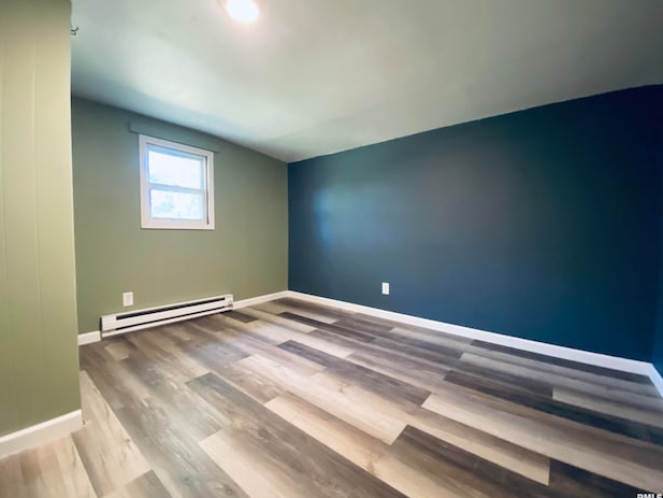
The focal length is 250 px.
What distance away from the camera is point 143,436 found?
47.2 inches

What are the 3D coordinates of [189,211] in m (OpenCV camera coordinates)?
(-1.65, -0.44, 2.93)

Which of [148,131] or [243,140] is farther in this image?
[243,140]

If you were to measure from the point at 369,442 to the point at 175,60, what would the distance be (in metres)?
2.57

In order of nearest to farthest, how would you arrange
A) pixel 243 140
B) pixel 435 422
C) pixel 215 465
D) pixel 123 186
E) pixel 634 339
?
pixel 215 465 < pixel 435 422 < pixel 634 339 < pixel 123 186 < pixel 243 140

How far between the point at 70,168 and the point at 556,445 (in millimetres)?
2673

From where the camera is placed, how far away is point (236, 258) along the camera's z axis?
3350mm

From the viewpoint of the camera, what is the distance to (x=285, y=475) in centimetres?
102

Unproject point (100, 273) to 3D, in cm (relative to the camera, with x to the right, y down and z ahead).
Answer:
(-213, 23, 231)

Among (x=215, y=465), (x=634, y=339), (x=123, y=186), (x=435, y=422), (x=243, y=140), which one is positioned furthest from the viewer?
(x=243, y=140)

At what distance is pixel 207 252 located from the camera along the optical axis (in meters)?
3.06

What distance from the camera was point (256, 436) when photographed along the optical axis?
1220 mm

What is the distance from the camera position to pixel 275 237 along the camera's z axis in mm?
3821

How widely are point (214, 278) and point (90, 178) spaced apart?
59.2 inches

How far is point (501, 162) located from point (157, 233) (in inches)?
135

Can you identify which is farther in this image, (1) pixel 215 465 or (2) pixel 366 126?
(2) pixel 366 126

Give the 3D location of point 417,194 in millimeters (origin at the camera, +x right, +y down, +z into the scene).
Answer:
(922, -592, 2762)

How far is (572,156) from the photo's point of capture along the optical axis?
2014mm

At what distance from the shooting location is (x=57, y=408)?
122cm

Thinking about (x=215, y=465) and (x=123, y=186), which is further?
(x=123, y=186)

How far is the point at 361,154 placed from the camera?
317 cm

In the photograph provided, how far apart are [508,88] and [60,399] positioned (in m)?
3.33

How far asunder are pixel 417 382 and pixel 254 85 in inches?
98.3
